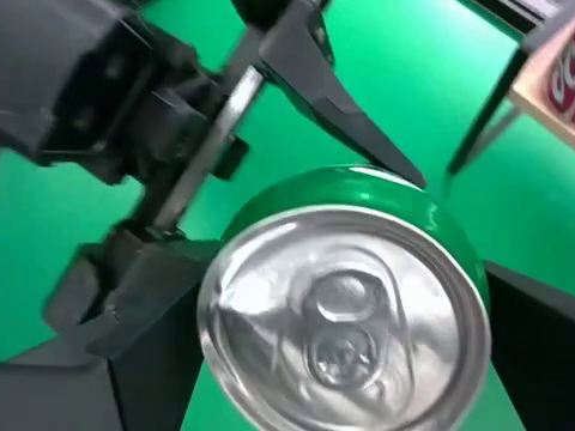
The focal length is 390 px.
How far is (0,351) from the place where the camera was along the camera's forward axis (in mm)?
406

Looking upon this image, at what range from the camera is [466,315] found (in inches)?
2.94

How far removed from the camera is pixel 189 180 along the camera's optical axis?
16.5 cm

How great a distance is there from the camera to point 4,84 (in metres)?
0.102

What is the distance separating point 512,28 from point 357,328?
0.514 meters

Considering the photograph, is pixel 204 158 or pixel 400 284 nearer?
pixel 400 284

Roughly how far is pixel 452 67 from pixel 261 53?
379 millimetres

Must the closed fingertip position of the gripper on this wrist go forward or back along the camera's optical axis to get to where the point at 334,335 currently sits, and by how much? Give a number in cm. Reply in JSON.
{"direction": "back", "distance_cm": 3.2}

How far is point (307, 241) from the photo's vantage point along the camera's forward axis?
0.079m

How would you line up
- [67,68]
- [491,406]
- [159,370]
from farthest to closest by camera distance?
[491,406], [67,68], [159,370]

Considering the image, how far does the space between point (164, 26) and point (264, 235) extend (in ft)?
1.737

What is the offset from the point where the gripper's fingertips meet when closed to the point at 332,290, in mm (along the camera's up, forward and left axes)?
(3, -31, 9)

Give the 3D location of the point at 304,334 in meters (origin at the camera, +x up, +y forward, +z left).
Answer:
(-0.024, 0.078, -0.004)

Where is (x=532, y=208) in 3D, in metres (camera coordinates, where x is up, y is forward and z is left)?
(0.007, 0.375, -0.248)

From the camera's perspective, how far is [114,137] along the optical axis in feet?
0.449

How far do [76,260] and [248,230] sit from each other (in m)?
0.110

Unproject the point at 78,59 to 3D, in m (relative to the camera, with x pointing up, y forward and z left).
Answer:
(0.040, 0.101, 0.053)

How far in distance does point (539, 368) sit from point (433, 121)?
0.388 meters

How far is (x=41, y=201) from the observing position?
45.7cm

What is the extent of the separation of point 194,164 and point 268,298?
0.318ft

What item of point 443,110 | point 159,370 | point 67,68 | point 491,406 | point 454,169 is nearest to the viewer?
point 159,370

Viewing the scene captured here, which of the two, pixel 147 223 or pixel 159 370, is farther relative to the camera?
pixel 147 223

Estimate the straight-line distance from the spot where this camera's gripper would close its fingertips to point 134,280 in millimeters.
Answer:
86

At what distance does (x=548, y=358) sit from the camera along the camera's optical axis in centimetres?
7.2

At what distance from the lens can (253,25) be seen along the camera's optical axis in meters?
0.162

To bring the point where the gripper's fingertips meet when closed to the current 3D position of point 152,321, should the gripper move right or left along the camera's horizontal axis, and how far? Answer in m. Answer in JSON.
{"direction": "left", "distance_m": 0.042}

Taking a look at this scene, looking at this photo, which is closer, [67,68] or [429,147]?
[67,68]
